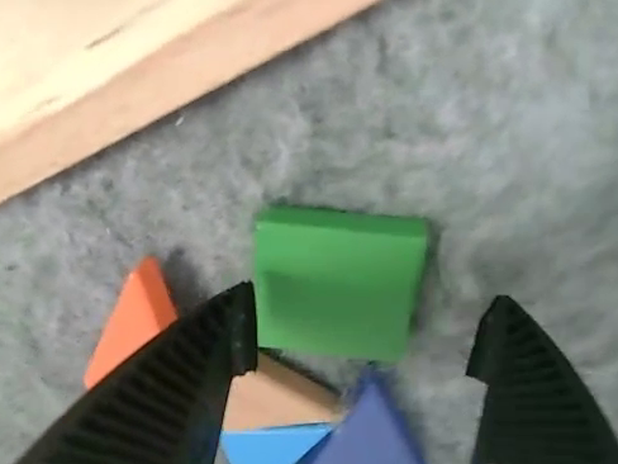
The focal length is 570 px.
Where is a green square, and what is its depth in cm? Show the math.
Pixel: (338, 275)
Endpoints: (254, 275), (418, 291)
Size in the image = sqrt((418 - 254)**2 + (291 - 275)**2) = 165 px
True size ~ 3.6 cm
Depth = focal length * true size / size in the image = 570 * 3.6 / 165 = 12.4 cm
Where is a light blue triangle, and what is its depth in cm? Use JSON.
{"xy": [262, 454], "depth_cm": 15.8}
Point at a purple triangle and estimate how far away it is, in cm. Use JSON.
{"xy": [370, 460], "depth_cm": 15.3}
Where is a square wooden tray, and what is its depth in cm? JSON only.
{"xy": [46, 32], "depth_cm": 11.0}
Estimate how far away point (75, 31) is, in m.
0.109
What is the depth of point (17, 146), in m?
0.115
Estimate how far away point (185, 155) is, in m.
0.122
